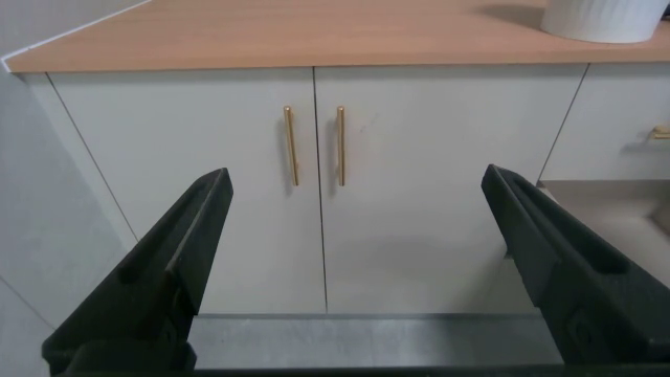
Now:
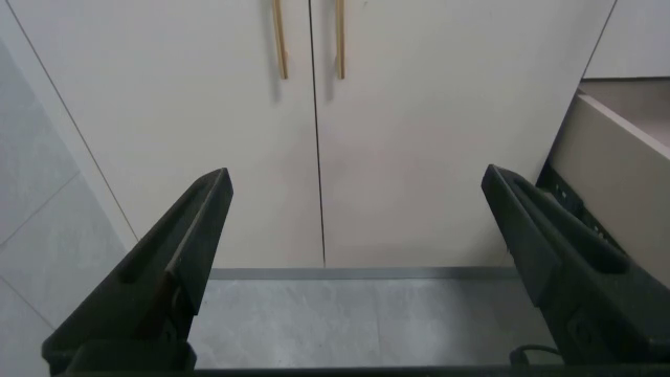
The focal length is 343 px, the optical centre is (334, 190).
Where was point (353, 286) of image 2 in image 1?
[352, 326]
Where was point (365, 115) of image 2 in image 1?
[362, 205]
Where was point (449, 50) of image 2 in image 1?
[431, 161]
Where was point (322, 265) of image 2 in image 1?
[325, 311]
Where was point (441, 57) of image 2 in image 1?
[424, 165]
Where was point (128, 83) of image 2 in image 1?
[165, 182]
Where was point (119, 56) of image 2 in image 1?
[160, 164]
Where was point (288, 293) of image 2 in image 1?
[294, 332]
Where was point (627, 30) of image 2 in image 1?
[575, 147]
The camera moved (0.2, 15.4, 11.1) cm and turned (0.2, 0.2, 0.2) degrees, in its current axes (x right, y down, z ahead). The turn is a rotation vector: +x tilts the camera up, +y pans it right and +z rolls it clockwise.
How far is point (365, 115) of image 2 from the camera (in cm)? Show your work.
Same point in image 1: (362, 205)
Lens distortion: small
With the camera's turn undone = (362, 205) rotated by (-0.2, -0.2, -0.2) degrees = (361, 206)
Parallax in y = 206 - 115 = 91 px
Pixels from centre = 206 - 190 = 16 px
Depth = (focal length · move down - pixels from centre · move ahead) / parallax = (343 · 15.4 - 16 · 11.1) / 91 = (5282.2 - 177.6) / 91 = 5104.6 / 91 = 56.1 cm
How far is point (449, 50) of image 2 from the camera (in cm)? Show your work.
Same point in image 1: (431, 161)
Lens distortion: small
With the camera's turn undone = (431, 161) rotated by (-0.2, -0.2, -0.2) degrees = (430, 162)
Parallax in y = 162 - 50 = 112 px
Pixels from centre = 162 - 190 = -28 px
Depth = (focal length · move down - pixels from centre · move ahead) / parallax = (343 · 15.4 - (-28) · 11.1) / 112 = (5282.2 - (-310.8)) / 112 = 5593 / 112 = 49.9 cm
